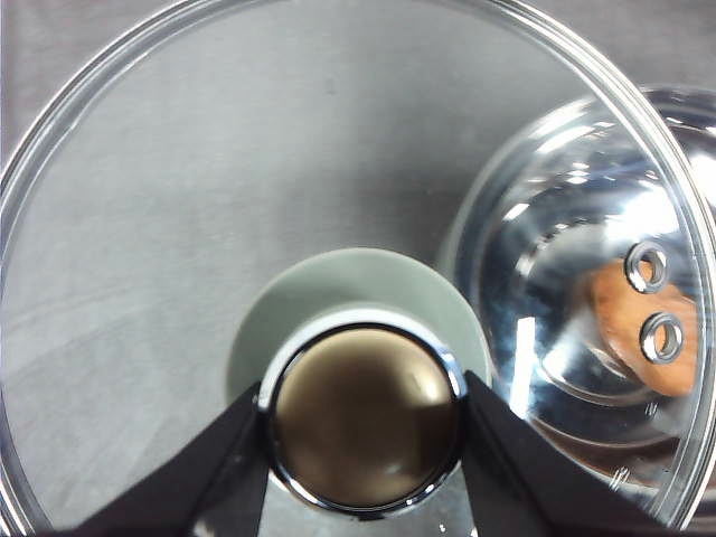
The lid knob at 364,417 — depth?
(A) 52 mm
(B) 201 mm
(C) 102 mm
(C)
Identify whichever of the spot at pixel 63,404 and the spot at pixel 47,41 lies farther from the camera.
(A) the spot at pixel 47,41
(B) the spot at pixel 63,404
(A)
Find the real distance, not the image one, between the spot at pixel 593,33 and the lid knob at 364,417.
(A) 468 mm
(B) 930 mm
(C) 332 mm
(D) 660 mm
(A)
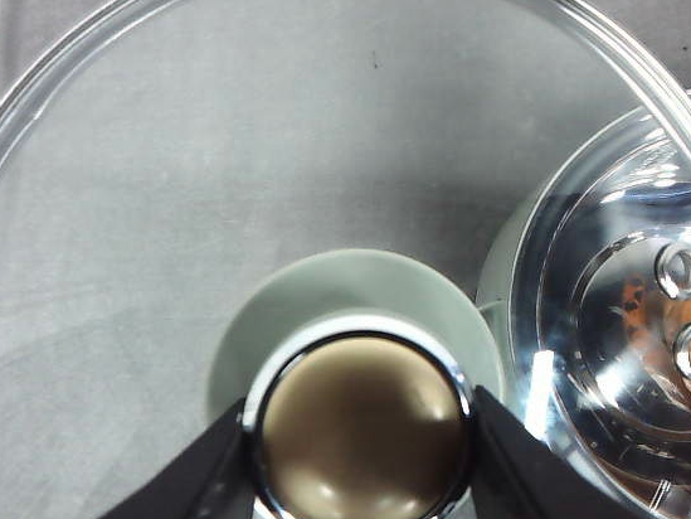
The spot at pixel 594,146 — depth?
(A) 171 mm
(B) 294 mm
(B)
Identify whichever of the spot at pixel 458,307 and the spot at pixel 463,72 lies farther from the camera.
(A) the spot at pixel 463,72
(B) the spot at pixel 458,307
(A)
Find the real distance, not the image one, between the spot at pixel 594,146 and the spot at pixel 505,78.
(A) 433 mm
(B) 176 mm
(C) 276 mm
(D) 113 mm
(B)
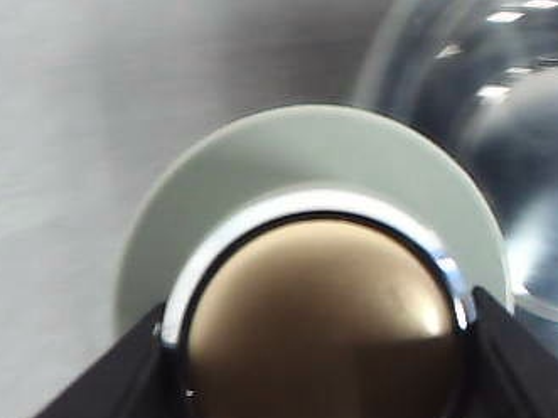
The spot at pixel 461,400 — depth?
(A) 223 mm
(B) 110 mm
(B)
Identify whichever of the spot at pixel 336,177 and the spot at pixel 541,341 lies farther from the camera.
(A) the spot at pixel 336,177
(B) the spot at pixel 541,341
(B)
Find the real distance, not the image one, between the spot at pixel 250,80 and the spot at pixel 336,177.
(A) 326 mm
(B) 164 mm
(A)
